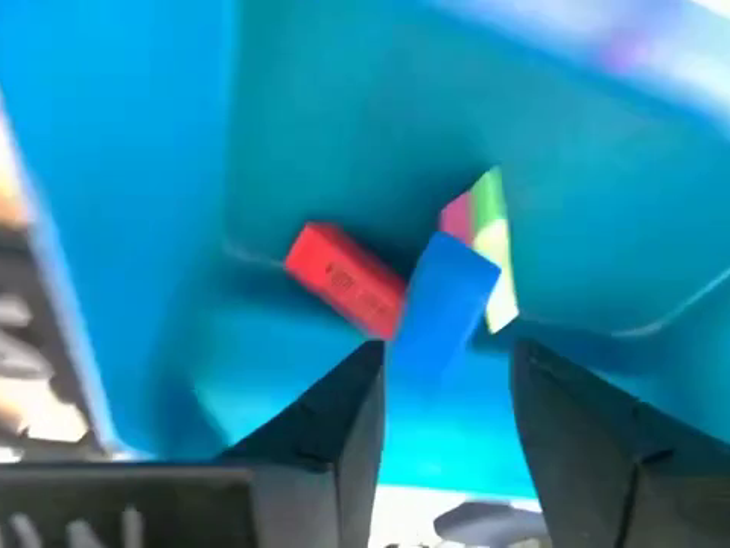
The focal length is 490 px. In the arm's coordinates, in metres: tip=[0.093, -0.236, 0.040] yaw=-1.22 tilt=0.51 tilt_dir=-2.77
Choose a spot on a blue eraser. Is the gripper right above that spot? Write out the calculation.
Blue eraser: at (446, 305)
Spot straight below the gripper: (436, 288)
Offset right in the image: about 0.003 m
Offset up in the image: about -0.004 m
Image right, in the arm's axes = (cos(yaw), sin(yaw)) = (cos(-1.22), sin(-1.22)) = (0.344, -0.939)
Image up, in the arm's axes = (-sin(yaw), cos(yaw)) = (0.939, 0.344)
Move = offset right * image right + offset up * image up = 0.003 * (0.344, -0.939) + (-0.004) * (0.939, 0.344) = (-0.003, -0.004) m
Goal = tip + move = (0.093, -0.236) + (-0.003, -0.004) = (0.090, -0.240) m
Length of the move = sqrt((-0.003)^2 + (-0.004)^2) = 0.005 m
Lined up (within 0.02 m)? 0.005 < 0.02, so yes
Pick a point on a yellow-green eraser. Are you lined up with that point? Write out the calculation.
Yellow-green eraser: at (488, 242)
Spot straight below the gripper: (436, 288)
Offset right in the image: about 0.014 m
Offset up in the image: about 0.003 m
Image right, in the arm's axes = (cos(yaw), sin(yaw)) = (cos(-1.22), sin(-1.22)) = (0.344, -0.939)
Image up, in the arm's axes = (-sin(yaw), cos(yaw)) = (0.939, 0.344)
Move = offset right * image right + offset up * image up = 0.014 * (0.344, -0.939) + 0.003 * (0.939, 0.344) = (0.008, -0.012) m
Goal = tip + move = (0.093, -0.236) + (0.008, -0.012) = (0.101, -0.248) m
Length of the move = sqrt(0.008^2 + (-0.012)^2) = 0.014 m
Lined up (within 0.02 m)? 0.014 < 0.02, so yes
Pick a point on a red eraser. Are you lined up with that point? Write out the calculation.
Red eraser: at (345, 277)
Spot straight below the gripper: (436, 288)
Offset right in the image: about -0.025 m
Offset up in the image: about -0.017 m (measured in the arm's xy plane; from this camera angle, the point appears above the landing spot)
Image right, in the arm's axes = (cos(yaw), sin(yaw)) = (cos(-1.22), sin(-1.22)) = (0.344, -0.939)
Image up, in the arm's axes = (-sin(yaw), cos(yaw)) = (0.939, 0.344)
Move = offset right * image right + offset up * image up = -0.025 * (0.344, -0.939) + (-0.017) * (0.939, 0.344) = (-0.025, 0.018) m
Goal = tip + move = (0.093, -0.236) + (-0.025, 0.018) = (0.068, -0.218) m
Length of the move = sqrt((-0.025)^2 + 0.018^2) = 0.031 m
Lined up (within 0.02 m)? 0.031 >= 0.02, so no
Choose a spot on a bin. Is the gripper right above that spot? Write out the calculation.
Bin: at (136, 229)
Spot straight below the gripper: (436, 288)
Offset right in the image: about -0.056 m
Offset up in the image: about 0.036 m
Image right, in the arm's axes = (cos(yaw), sin(yaw)) = (cos(-1.22), sin(-1.22)) = (0.344, -0.939)
Image up, in the arm's axes = (-sin(yaw), cos(yaw)) = (0.939, 0.344)
Move = offset right * image right + offset up * image up = -0.056 * (0.344, -0.939) + 0.036 * (0.939, 0.344) = (0.015, 0.065) m
Goal = tip + move = (0.093, -0.236) + (0.015, 0.065) = (0.108, -0.171) m
Length of the move = sqrt(0.015^2 + 0.065^2) = 0.067 m
Lined up (within 0.02 m)? 0.067 >= 0.02, so no
